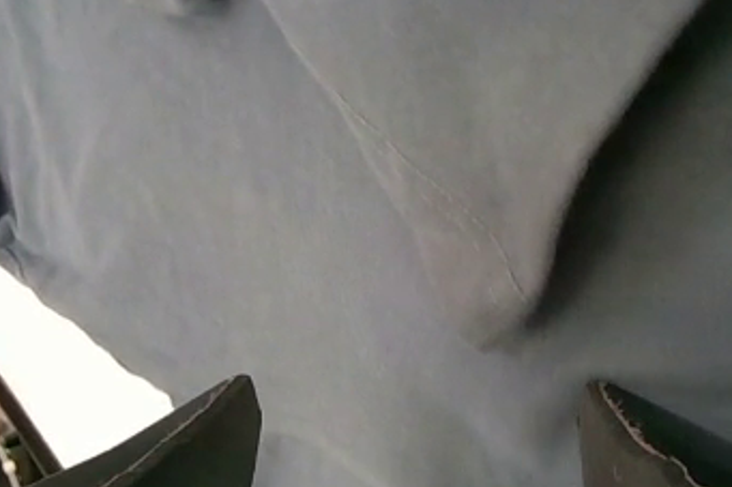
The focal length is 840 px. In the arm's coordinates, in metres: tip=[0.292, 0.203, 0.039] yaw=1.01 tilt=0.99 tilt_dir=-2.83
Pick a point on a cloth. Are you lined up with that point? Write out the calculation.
Cloth: pixel (226, 82)
Where the gripper would land if it went straight down: (502, 373)
Gap right in the image ~ -0.104 m
Gap up in the image ~ 0.049 m
Image right, in the arm's axes = (cos(yaw), sin(yaw)) = (cos(1.01), sin(1.01)) = (0.532, 0.847)
Image up, in the arm's axes = (-sin(yaw), cos(yaw)) = (-0.847, 0.532)
Move = gap right * image right + gap up * image up = -0.104 * (0.532, 0.847) + 0.049 * (-0.847, 0.532) = (-0.097, -0.062) m
Goal = tip + move = (0.292, 0.203) + (-0.097, -0.062) = (0.195, 0.141) m
Length of the move = sqrt((-0.097)**2 + (-0.062)**2) = 0.115 m
Lined up (within 0.02 m)? 0.115 >= 0.02, so no
